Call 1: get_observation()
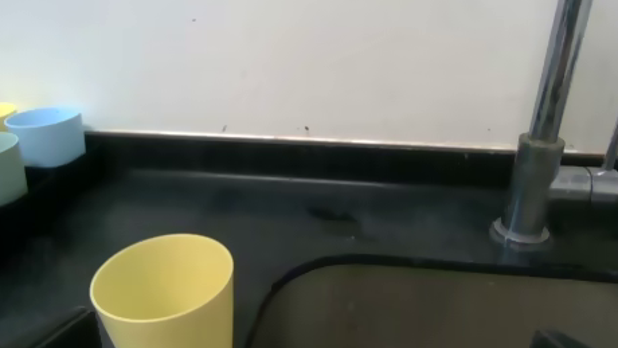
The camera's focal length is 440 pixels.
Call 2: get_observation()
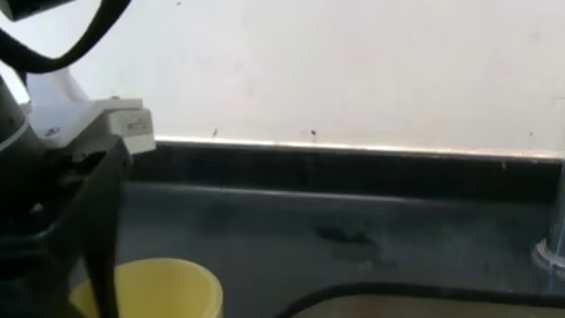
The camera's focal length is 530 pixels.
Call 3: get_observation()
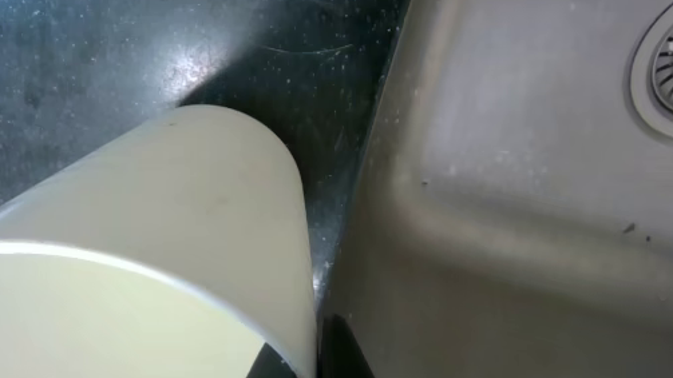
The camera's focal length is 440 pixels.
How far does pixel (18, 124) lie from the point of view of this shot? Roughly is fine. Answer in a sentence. I'd estimate 6 inches.
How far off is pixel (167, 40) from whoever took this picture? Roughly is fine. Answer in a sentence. It's 5 inches away.
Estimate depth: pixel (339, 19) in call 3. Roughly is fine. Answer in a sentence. It's roughly 5 inches from the lens.
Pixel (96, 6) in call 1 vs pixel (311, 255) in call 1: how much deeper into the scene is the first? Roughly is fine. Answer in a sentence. My estimate is 4 inches.
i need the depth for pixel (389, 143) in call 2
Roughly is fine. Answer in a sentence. The camera is 20 inches from pixel (389, 143) in call 2.
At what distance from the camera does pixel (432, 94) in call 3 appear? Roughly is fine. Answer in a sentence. Pixel (432, 94) in call 3 sits about 6 inches away.
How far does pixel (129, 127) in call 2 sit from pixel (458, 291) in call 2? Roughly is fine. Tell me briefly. Close to 10 inches.
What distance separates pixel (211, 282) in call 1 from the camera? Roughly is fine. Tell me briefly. Depth: 11 inches.
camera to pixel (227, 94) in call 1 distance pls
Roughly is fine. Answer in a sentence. It's about 20 inches away.
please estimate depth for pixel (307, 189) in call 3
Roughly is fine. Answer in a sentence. It's roughly 6 inches from the lens.
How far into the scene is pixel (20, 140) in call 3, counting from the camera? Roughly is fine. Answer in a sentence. Its depth is about 6 inches.
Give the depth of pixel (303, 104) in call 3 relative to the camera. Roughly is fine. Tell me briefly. Around 5 inches.
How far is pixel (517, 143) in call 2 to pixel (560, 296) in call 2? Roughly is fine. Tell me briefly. About 7 inches, straight-line.
